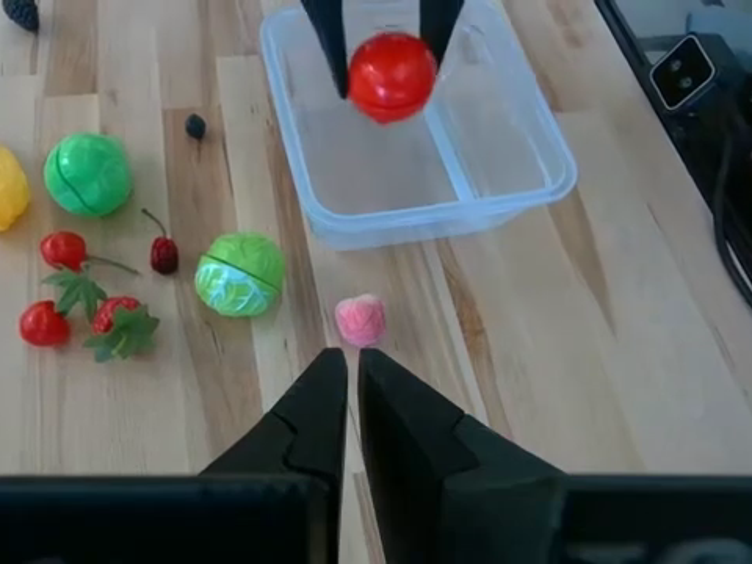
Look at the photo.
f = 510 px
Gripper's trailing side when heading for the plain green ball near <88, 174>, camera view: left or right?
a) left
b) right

b) right

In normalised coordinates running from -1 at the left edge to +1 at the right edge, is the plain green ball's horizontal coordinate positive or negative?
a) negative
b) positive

a) negative

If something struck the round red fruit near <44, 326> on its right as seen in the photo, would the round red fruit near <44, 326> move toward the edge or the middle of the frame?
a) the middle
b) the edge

b) the edge

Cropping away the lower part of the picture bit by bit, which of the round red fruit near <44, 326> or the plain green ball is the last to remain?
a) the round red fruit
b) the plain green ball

b) the plain green ball

